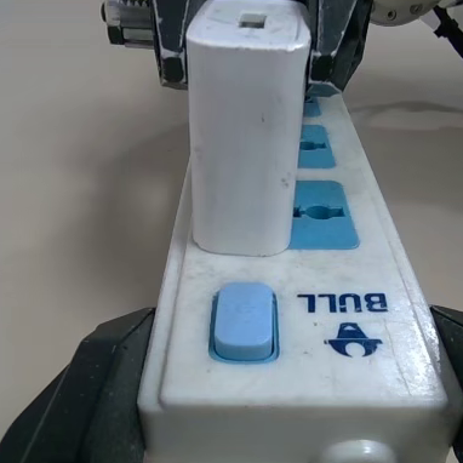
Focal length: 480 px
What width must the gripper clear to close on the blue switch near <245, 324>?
1.2cm
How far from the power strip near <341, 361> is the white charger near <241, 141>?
4.6cm
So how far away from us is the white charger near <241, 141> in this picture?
9.2cm
